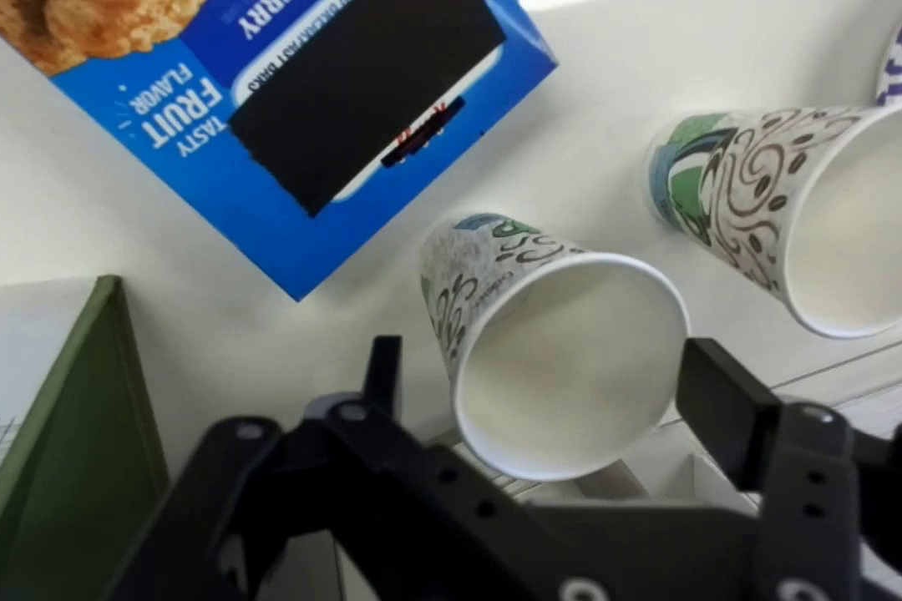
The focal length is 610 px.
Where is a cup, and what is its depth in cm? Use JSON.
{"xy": [806, 190], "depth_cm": 20.3}
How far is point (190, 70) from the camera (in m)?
0.21
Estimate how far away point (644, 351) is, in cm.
23.0
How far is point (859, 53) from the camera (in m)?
0.32
